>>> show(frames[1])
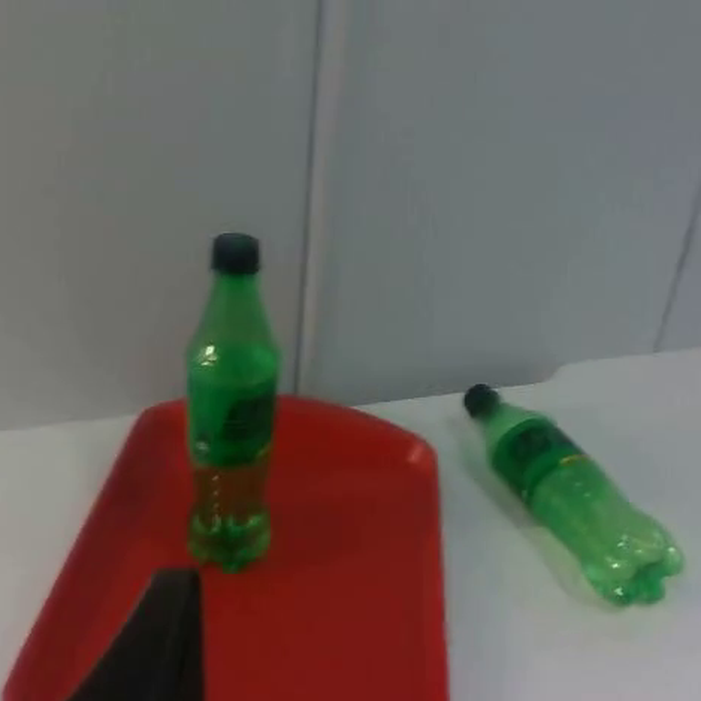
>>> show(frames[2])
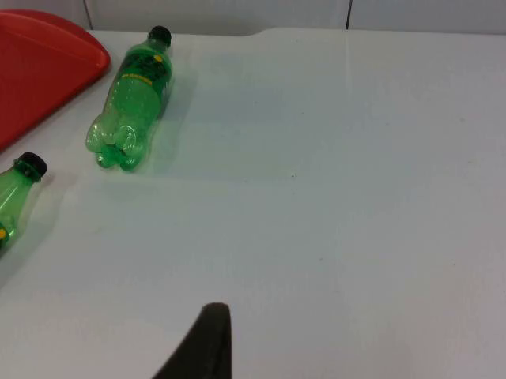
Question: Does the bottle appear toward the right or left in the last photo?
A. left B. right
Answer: A

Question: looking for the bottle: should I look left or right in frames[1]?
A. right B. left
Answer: A

